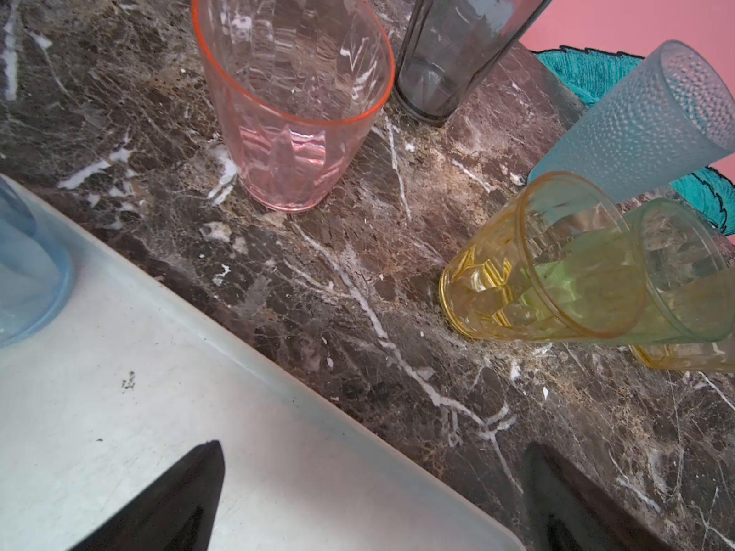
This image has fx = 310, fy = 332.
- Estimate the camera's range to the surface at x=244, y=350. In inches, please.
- about 6.5 in
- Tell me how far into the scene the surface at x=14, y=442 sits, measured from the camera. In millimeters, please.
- about 132 mm
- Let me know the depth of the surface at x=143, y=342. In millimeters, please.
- about 157 mm
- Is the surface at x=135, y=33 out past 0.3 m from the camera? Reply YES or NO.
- NO
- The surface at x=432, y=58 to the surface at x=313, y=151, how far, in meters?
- about 0.144 m
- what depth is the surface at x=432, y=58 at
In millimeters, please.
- about 225 mm
